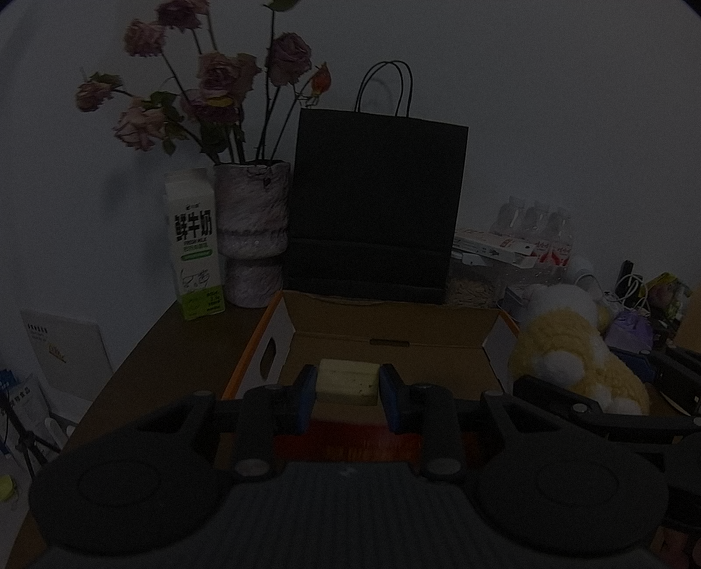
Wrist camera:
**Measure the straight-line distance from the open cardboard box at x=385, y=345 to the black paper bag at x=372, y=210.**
200 millimetres

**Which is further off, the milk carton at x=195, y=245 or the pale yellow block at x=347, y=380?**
the milk carton

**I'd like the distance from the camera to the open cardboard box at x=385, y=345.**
472 millimetres

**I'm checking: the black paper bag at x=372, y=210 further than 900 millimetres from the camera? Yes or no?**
no

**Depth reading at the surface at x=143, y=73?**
449 millimetres

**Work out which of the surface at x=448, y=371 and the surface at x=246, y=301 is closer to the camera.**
the surface at x=448, y=371

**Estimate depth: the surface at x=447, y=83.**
484 millimetres

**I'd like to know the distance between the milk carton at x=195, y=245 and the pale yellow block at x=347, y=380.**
401 millimetres

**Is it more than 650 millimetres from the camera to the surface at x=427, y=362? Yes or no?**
no

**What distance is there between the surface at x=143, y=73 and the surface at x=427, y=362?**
752 millimetres

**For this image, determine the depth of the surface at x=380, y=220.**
484 millimetres

